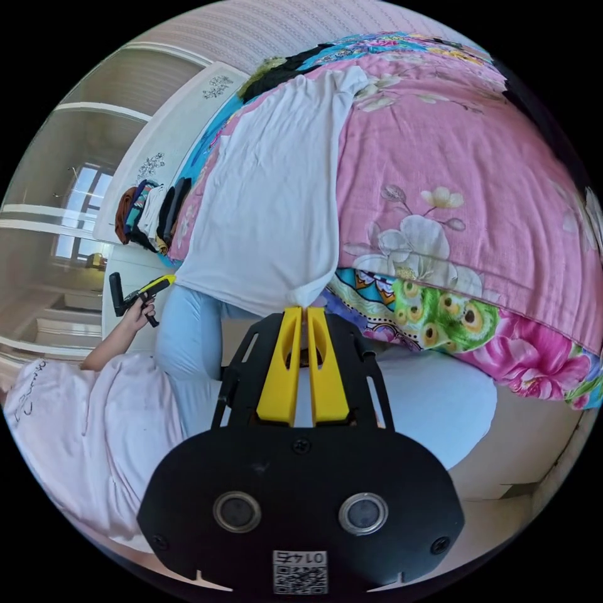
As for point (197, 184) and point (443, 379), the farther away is point (197, 184).
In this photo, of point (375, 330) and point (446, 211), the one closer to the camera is point (446, 211).
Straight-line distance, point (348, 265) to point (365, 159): 16.9 cm.
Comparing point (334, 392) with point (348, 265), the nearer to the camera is point (334, 392).
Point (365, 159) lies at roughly 19.7 cm from the camera.
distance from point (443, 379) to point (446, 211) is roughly 19.3 cm
